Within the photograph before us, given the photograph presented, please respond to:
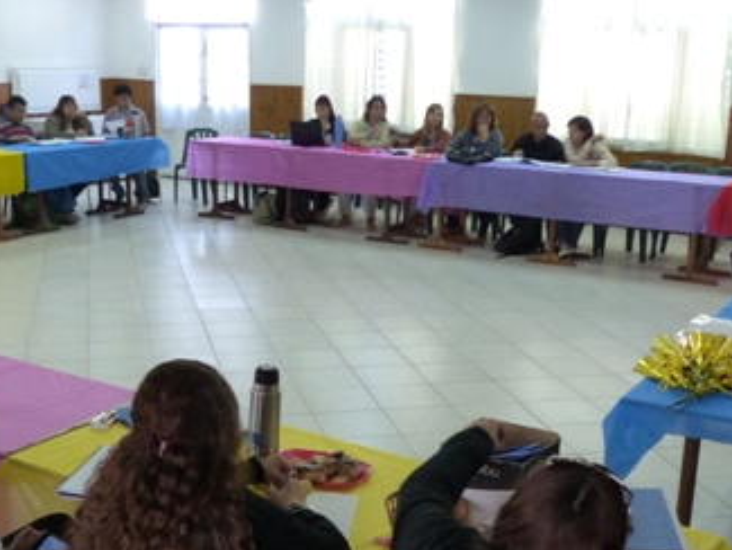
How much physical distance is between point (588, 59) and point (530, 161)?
2.45 metres

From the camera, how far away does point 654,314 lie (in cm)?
697

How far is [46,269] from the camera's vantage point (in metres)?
7.84

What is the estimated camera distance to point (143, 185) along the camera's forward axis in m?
10.7

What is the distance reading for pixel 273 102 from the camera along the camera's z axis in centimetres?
1304

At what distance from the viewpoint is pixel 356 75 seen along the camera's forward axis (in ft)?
40.7

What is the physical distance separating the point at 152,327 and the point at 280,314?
85 centimetres

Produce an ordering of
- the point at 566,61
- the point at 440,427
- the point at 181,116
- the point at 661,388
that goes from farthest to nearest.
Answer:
the point at 181,116 > the point at 566,61 > the point at 440,427 > the point at 661,388

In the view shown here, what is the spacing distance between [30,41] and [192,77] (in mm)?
2012

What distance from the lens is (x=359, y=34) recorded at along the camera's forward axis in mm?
12304

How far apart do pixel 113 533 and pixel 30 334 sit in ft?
15.4

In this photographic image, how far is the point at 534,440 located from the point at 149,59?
12495 mm

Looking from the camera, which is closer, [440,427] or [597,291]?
[440,427]

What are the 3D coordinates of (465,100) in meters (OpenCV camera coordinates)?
(1.05, -1.85, 11.70)

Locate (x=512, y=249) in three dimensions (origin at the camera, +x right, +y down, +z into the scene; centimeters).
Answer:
(118, -20, 875)

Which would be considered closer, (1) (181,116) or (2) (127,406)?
(2) (127,406)

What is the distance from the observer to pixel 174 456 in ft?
5.45

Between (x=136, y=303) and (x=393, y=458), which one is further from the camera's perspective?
(x=136, y=303)

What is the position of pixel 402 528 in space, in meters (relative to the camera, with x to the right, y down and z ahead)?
(0.05, 0.38, 1.58)

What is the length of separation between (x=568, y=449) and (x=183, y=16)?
1035 cm

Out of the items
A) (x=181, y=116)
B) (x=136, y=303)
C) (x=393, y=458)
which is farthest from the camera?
(x=181, y=116)

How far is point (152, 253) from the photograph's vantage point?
8.52 m

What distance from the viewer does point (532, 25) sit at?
1120 cm
